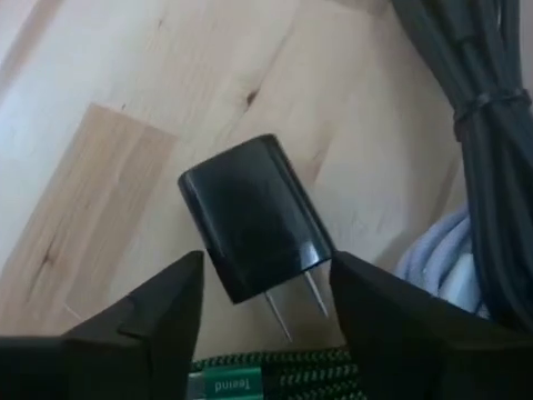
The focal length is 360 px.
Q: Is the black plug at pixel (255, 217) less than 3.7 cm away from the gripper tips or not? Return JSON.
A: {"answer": true}
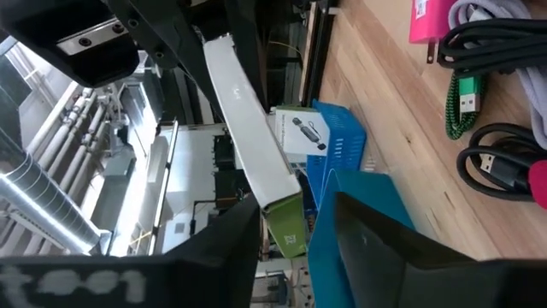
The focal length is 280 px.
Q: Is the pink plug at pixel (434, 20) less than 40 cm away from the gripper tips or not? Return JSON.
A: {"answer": true}
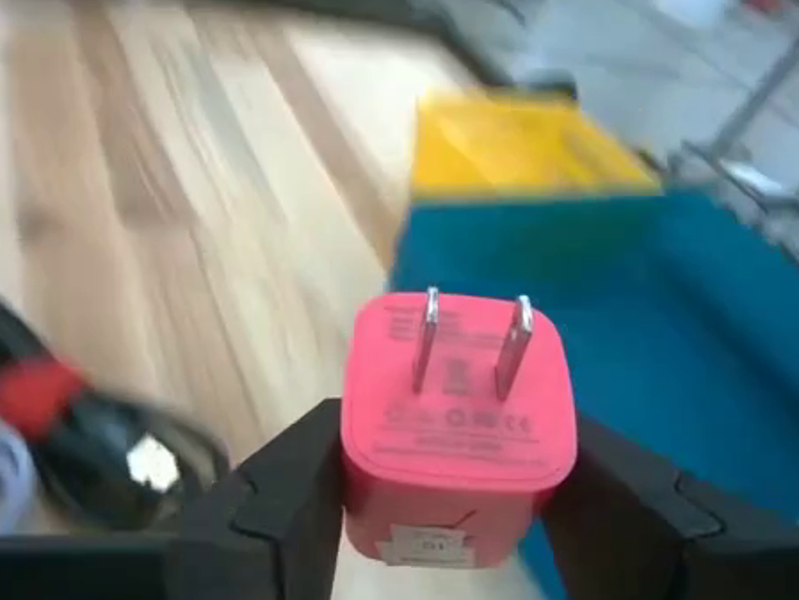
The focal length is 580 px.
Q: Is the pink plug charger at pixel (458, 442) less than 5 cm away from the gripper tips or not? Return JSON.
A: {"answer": true}
